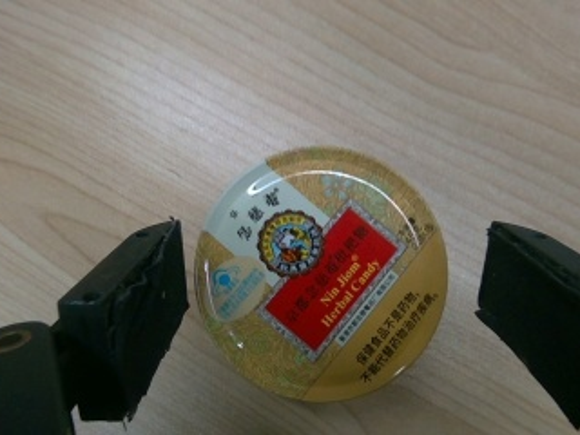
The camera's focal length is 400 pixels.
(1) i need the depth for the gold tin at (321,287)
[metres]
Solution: 0.105 metres.
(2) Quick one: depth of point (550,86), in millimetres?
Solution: 142 millimetres.
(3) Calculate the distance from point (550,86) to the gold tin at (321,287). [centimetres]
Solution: 11.6 centimetres.
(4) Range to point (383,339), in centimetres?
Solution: 10.3 centimetres.
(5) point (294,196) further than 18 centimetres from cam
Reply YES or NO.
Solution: NO.
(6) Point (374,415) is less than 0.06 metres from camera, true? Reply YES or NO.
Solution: NO.
